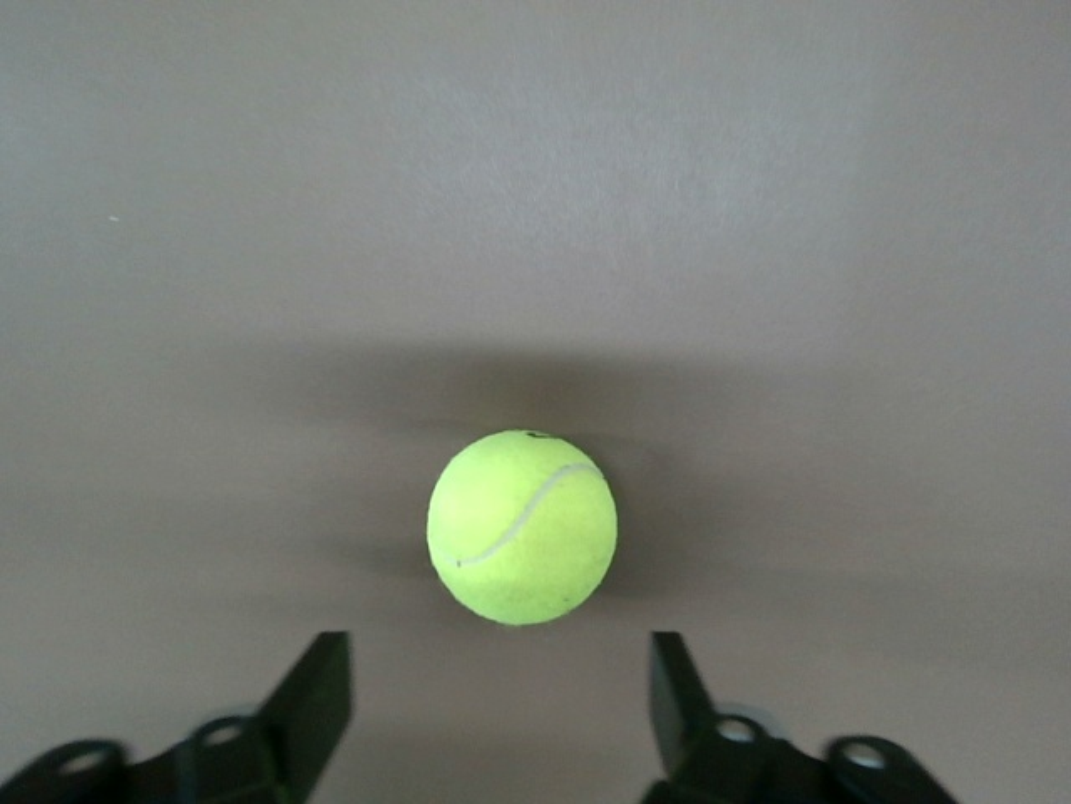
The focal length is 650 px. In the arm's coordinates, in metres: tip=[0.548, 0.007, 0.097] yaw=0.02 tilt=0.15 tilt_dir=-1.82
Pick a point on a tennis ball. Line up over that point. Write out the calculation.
Tennis ball: at (522, 518)
Spot straight below the gripper: (515, 564)
Offset right in the picture ≈ 0.002 m
Offset up in the picture ≈ 0.016 m
Picture right, in the arm's axes = (cos(yaw), sin(yaw)) = (cos(0.02), sin(0.02)) = (1.000, 0.020)
Picture up, in the arm's axes = (-sin(yaw), cos(yaw)) = (-0.020, 1.000)
Move = offset right * picture right + offset up * picture up = 0.002 * (1.000, 0.020) + 0.016 * (-0.020, 1.000) = (0.002, 0.016) m
New position = tip + move = (0.548, 0.007) + (0.002, 0.016) = (0.550, 0.023) m
Length of the move = sqrt(0.002^2 + 0.016^2) = 0.016 m
Lined up before the move (within 0.02 m)? 0.016 < 0.02, so yes
